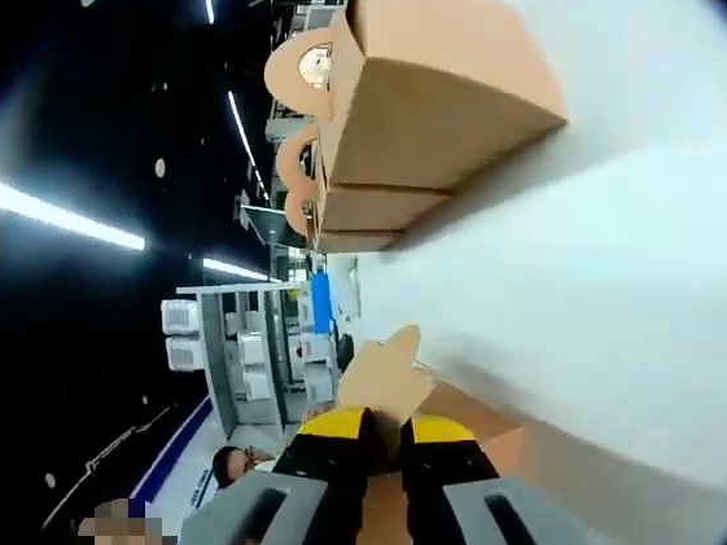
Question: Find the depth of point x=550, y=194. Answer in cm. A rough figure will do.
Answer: 8

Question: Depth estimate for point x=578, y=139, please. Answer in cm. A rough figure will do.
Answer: 6

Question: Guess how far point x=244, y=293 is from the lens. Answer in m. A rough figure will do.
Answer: 3.41

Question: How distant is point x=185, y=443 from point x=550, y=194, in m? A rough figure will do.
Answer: 3.12

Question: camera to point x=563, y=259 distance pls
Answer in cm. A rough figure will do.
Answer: 8

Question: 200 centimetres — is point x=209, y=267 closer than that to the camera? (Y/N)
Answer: N

